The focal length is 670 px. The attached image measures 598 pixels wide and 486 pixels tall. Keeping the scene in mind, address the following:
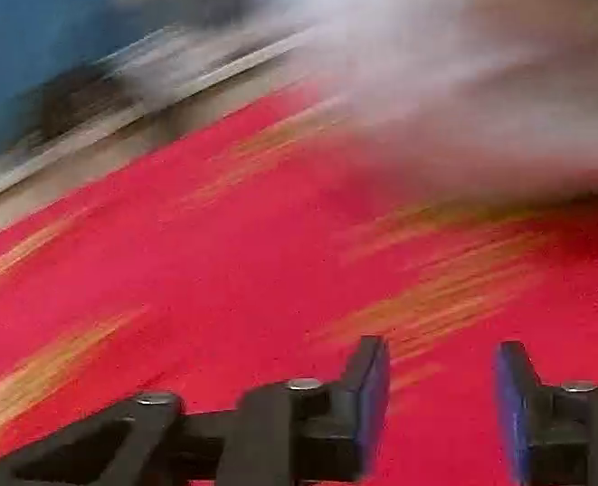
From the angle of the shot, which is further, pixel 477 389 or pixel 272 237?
pixel 272 237

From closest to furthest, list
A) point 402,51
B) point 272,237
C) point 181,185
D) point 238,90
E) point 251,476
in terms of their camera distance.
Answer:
point 251,476 → point 402,51 → point 272,237 → point 181,185 → point 238,90

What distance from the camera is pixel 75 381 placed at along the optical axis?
0.61m

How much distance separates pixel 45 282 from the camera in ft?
3.06

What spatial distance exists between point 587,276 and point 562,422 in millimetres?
371

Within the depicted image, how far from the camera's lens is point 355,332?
1.618 ft

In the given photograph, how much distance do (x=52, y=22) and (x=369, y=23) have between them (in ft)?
6.93

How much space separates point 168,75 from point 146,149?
217mm

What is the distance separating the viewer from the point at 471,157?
510 millimetres

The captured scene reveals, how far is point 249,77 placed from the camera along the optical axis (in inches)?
75.93

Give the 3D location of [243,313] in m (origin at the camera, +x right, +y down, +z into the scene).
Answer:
(-0.049, 0.062, 0.595)

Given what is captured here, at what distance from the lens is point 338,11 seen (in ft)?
1.87

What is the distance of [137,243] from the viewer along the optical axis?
92.4cm

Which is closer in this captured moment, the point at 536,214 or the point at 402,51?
the point at 402,51

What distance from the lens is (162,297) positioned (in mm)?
709

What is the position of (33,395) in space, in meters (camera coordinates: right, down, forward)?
(-0.261, 0.146, 0.611)

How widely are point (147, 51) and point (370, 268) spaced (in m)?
1.57

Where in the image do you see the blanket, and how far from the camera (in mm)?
(176,278), 738 mm
